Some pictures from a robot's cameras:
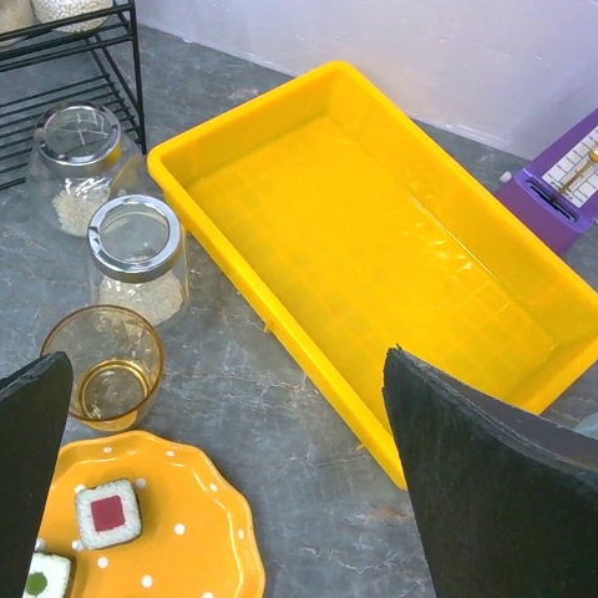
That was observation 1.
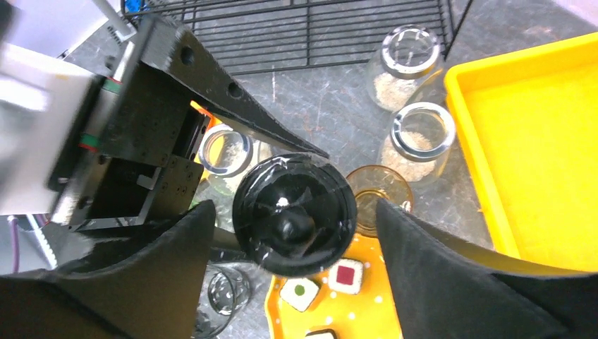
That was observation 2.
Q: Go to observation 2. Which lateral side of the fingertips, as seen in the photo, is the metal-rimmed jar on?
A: right
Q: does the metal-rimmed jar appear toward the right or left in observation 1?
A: left
